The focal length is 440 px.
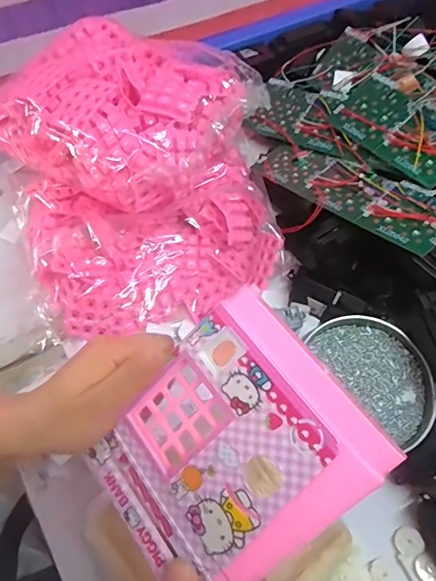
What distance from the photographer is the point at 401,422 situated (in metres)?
0.423

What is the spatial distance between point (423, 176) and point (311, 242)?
4.96 inches

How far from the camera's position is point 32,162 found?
0.465m

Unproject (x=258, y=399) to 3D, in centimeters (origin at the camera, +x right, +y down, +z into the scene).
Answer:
(2.2, 6.2, 24.4)

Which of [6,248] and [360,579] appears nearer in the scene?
[360,579]

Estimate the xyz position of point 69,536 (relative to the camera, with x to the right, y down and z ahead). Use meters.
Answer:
(-0.131, 0.217, 0.375)

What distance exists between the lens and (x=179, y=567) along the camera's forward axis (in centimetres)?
24.6

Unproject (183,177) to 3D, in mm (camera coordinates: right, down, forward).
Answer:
(-33, -104, 410)

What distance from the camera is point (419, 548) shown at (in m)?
0.386

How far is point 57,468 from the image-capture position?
400 millimetres

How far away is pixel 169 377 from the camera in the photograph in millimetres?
277

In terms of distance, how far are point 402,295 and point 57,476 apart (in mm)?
376

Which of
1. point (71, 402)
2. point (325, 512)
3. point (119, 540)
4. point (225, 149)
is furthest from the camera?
point (225, 149)

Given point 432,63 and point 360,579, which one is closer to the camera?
point 360,579

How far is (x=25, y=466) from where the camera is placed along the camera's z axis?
0.397 meters

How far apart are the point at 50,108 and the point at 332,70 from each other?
0.332m

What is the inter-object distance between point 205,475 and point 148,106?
0.323 m

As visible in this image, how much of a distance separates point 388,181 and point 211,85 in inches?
8.05

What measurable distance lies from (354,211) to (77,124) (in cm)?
27.5

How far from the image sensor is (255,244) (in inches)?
19.32

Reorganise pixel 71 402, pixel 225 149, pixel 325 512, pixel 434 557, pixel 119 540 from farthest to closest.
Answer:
pixel 225 149
pixel 434 557
pixel 119 540
pixel 71 402
pixel 325 512

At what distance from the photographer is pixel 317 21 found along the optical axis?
60.8cm

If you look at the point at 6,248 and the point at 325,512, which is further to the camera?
the point at 6,248
